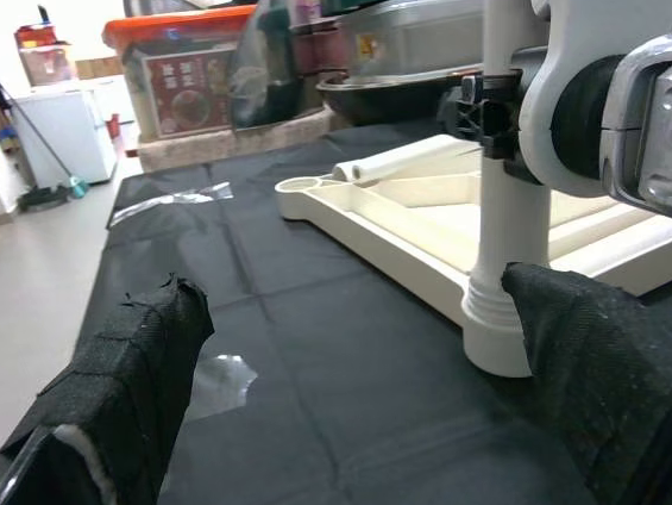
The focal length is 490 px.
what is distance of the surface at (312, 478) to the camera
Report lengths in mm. around 241 mm
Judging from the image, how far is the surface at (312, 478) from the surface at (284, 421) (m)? around 0.044 m
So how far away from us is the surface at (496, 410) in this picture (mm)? around 265 mm
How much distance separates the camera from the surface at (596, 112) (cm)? around 17.1 cm
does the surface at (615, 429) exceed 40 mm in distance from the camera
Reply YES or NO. YES
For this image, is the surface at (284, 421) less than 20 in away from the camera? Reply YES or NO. YES
